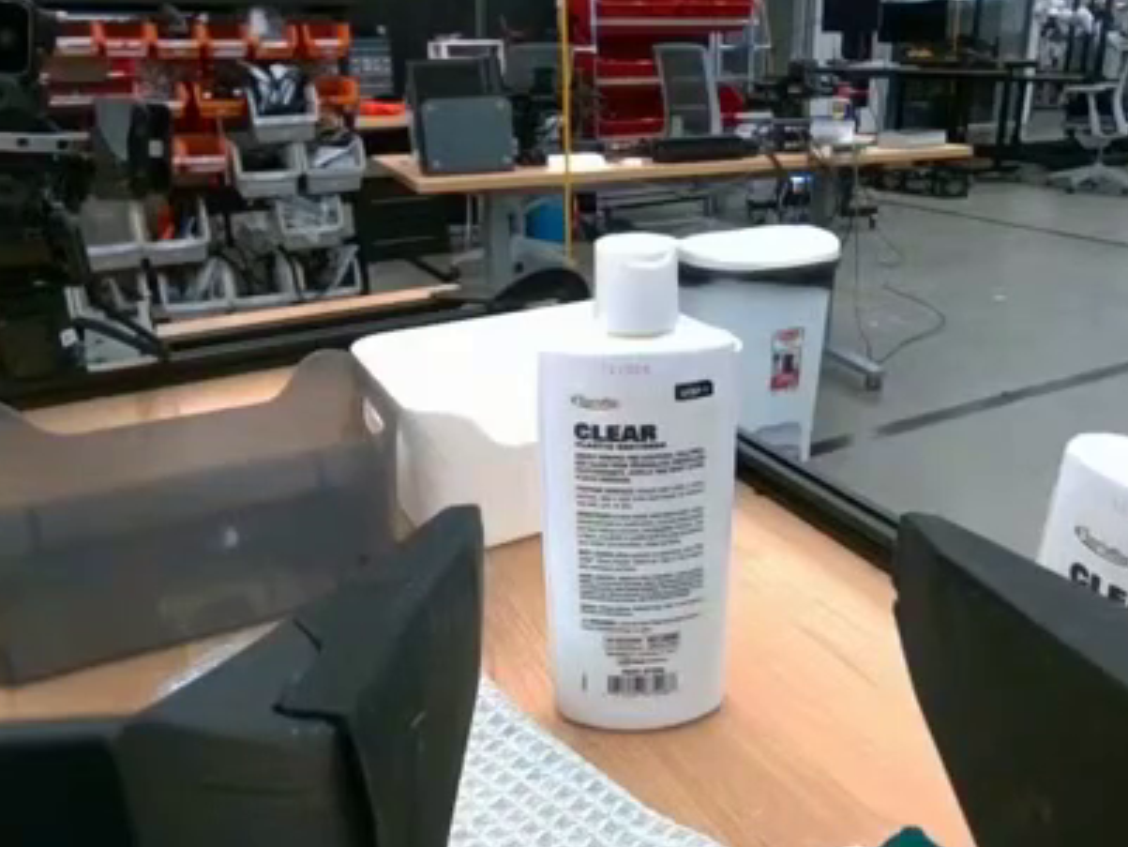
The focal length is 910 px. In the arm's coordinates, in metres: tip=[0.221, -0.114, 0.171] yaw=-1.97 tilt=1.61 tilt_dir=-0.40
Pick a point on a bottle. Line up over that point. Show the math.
Bottle: pixel (631, 488)
Going straight down, the gripper lands: below the picture
Gap right in the picture ≈ -0.006 m
Gap up in the picture ≈ 0.179 m
Picture right, in the arm's axes = (cos(yaw), sin(yaw)) = (cos(-1.97), sin(-1.97)) = (-0.389, -0.921)
Picture up, in the arm's axes = (-sin(yaw), cos(yaw)) = (0.921, -0.389)
Move = gap right × picture right + gap up × picture up = -0.006 × (-0.389, -0.921) + 0.179 × (0.921, -0.389) = (0.167, -0.064) m
Target = tip + move = (0.221, -0.114) + (0.167, -0.064) = (0.388, -0.178) m
Distance to move = √(0.167² + (-0.064)²) = 0.179 m
Lined up before the move (within 0.02 m)? 0.179 ≥ 0.02, so no
